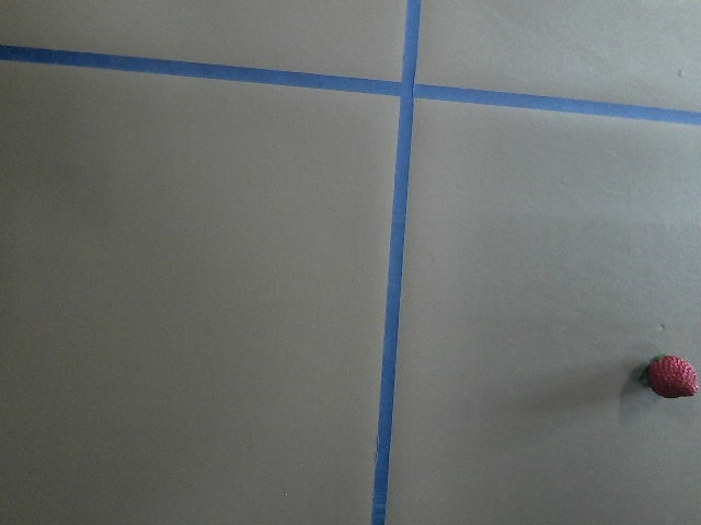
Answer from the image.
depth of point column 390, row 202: 36.2cm.
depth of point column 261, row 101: 35.2cm.
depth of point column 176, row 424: 35.3cm.
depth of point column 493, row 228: 37.0cm.
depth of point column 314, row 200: 35.8cm.
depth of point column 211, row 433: 35.5cm.
